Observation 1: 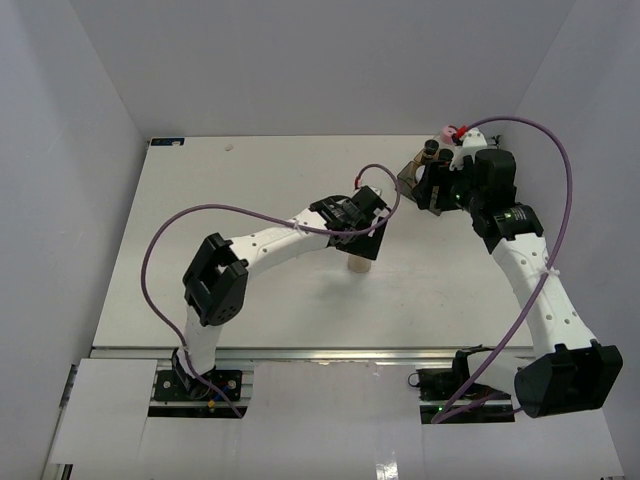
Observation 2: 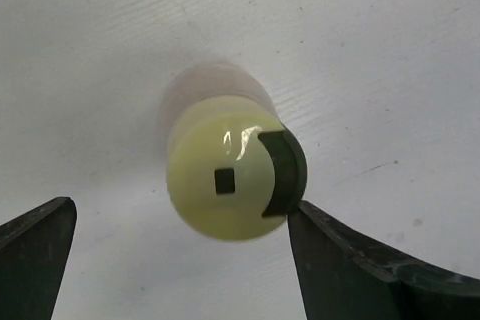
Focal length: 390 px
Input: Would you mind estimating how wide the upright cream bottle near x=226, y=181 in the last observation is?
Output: Roughly 48 mm.
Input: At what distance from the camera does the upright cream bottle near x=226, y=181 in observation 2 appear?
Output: Roughly 143 mm.
